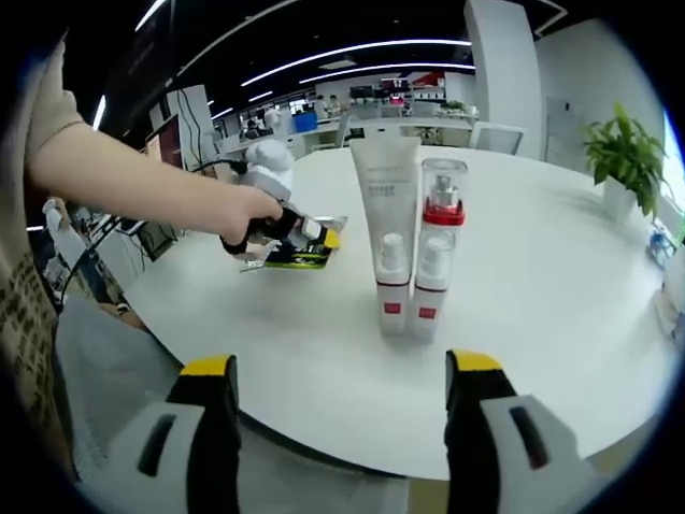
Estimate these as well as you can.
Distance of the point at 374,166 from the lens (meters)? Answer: The camera is 0.181 meters from the point at 374,166.
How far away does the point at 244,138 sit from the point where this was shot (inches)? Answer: Roughly 142.5 inches from the viewpoint.
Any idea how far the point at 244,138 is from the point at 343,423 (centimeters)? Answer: Roughly 462.6 centimeters.
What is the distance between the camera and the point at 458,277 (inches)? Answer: 11.0 inches, roughly.
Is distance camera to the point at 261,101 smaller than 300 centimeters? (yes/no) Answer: no
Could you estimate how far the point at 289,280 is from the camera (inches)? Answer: Looks like 13.2 inches.
